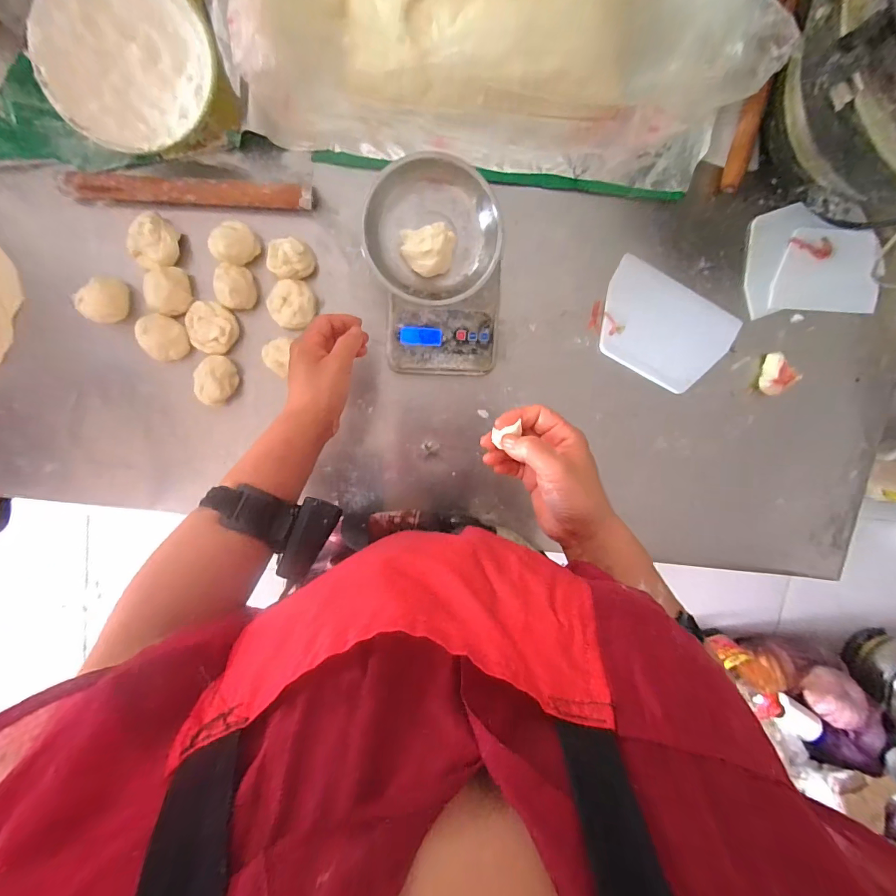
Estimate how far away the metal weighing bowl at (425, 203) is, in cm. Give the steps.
Endpoints: (432, 151), (433, 305)
True size ~ 16.9 cm
Apparent size = sqrt((433 - 432)**2 + (305 - 151)**2) = 154 px
Focal length ~ 410 px
Distance = focal length * true size / apparent size = 410 * 16.9 / 154 = 45.0 cm
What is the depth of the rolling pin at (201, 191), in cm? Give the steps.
Endpoints: (61, 185), (313, 197)
True size ~ 29.2 cm
Apparent size = sqrt((313 - 61)**2 + (197 - 185)**2) = 252 px
Distance = focal length * true size / apparent size = 410 * 29.2 / 252 = 47.5 cm
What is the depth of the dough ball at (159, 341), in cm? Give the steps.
Endpoints: (134, 337), (188, 337)
True size ~ 6.4 cm
Apparent size = 188 - 134 = 54 px
Distance = focal length * true size / apparent size = 410 * 6.4 / 54 = 48.6 cm
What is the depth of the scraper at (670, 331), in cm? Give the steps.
Endpoints: (609, 281), (728, 352)
True size ~ 18.5 cm
Apparent size = sqrt((728 - 609)**2 + (352 - 281)**2) = 139 px
Distance = focal length * true size / apparent size = 410 * 18.5 / 139 = 54.6 cm
